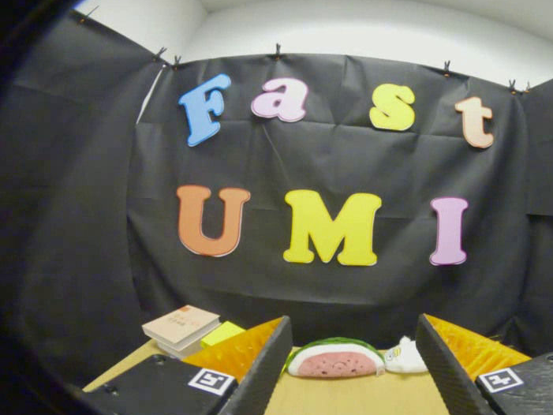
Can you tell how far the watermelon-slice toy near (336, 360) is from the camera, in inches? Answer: Approximately 22.9 inches.
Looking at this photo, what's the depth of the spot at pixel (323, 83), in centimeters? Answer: 98.4 centimeters or so.
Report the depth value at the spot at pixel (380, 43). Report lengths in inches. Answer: Its depth is about 37.8 inches.
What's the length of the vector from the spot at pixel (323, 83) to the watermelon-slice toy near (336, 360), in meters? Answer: Best guess: 1.189 meters.
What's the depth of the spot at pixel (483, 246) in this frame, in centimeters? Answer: Approximately 74.5 centimeters.
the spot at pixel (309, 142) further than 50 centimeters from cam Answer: Yep.
